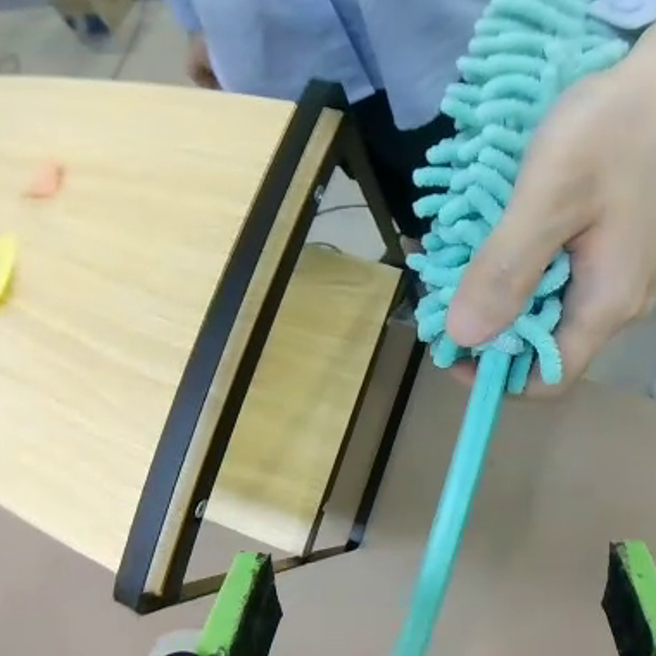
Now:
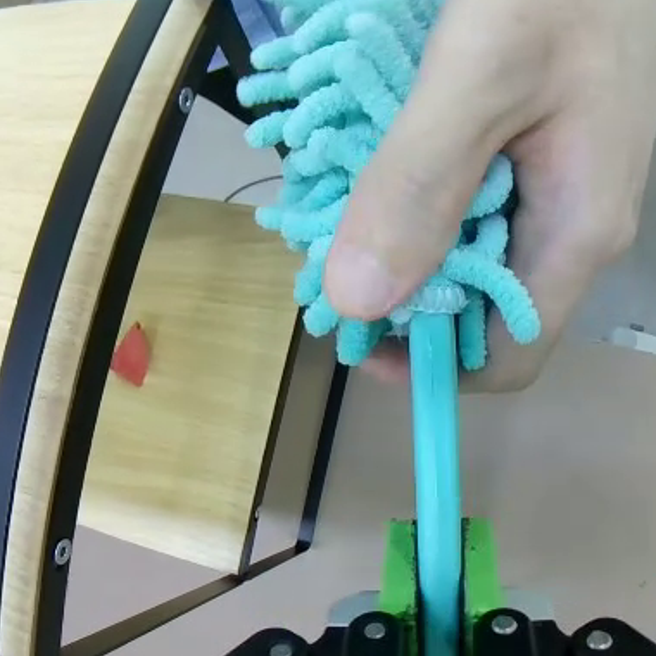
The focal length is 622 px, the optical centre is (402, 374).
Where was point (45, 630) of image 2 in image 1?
[177, 567]
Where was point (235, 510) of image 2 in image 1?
[307, 503]
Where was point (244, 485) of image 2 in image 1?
[316, 484]
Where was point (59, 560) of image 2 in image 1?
[197, 514]
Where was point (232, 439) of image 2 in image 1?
[310, 445]
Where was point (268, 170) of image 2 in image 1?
[343, 196]
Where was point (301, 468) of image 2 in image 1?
[358, 478]
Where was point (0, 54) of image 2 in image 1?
[166, 126]
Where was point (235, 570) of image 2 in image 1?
[300, 553]
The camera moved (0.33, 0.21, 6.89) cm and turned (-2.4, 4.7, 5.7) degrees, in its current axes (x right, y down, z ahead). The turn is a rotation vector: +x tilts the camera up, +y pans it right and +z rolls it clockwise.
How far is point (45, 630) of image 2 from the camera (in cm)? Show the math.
Match in image 1: (177, 567)
Lens distortion: too large to triangulate
Depth by eye ≈ 13.7 cm
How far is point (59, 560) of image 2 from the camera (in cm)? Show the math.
Match in image 1: (197, 514)
Lens distortion: too large to triangulate
Depth by eye ≈ 14.0 cm
